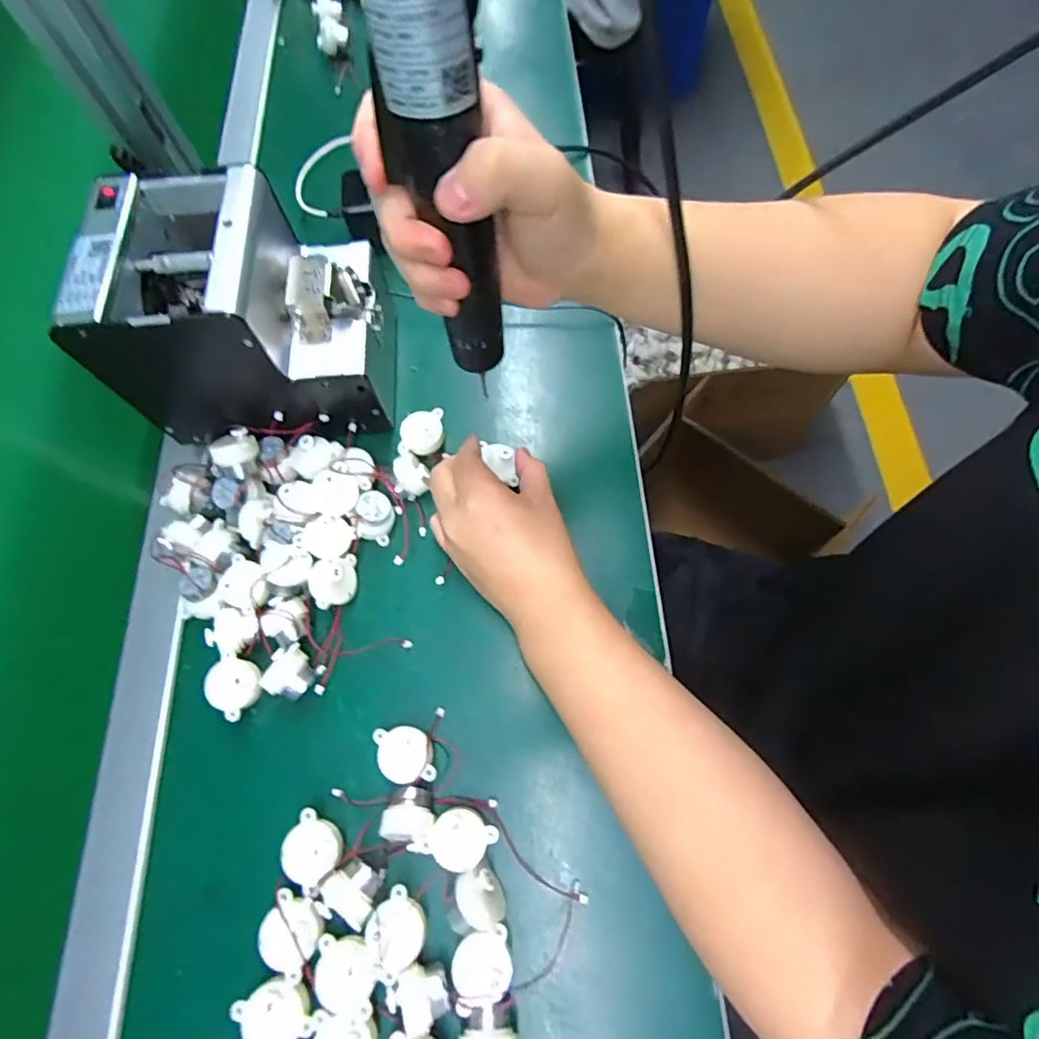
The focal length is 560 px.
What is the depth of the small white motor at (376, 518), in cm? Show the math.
Opposite edges: (379, 490), (379, 545)
Actual span ≈ 4.1 cm
Span in the image = 545 − 490 = 55 px
Distance = focal length × actual span / span in the image = 560 × 4.1 / 55 = 41.7 cm
